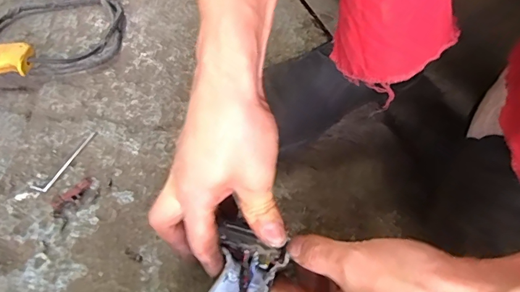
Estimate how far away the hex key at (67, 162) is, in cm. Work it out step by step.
Endpoints: (30, 189), (97, 132)
Physical size ≈ 9.4 cm
Size in the image = √((97 − 30)² + (189 − 132)²) = 88 px
Focal length ≈ 410 px
Distance from the camera = focal length × physical size ÷ size in the image = 410 × 9.4 ÷ 88 = 43.8 cm
